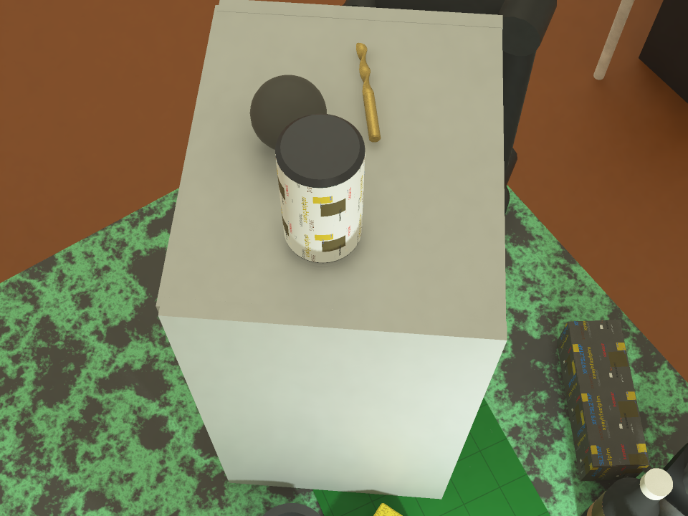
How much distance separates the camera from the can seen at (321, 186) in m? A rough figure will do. 0.63
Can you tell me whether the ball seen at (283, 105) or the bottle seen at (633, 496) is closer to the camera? ball
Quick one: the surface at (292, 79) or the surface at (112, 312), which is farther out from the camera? surface at (112, 312)
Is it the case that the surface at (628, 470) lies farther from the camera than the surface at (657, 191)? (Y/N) N
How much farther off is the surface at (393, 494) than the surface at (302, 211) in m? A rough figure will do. 0.49
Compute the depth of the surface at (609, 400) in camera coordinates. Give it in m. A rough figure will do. 1.15
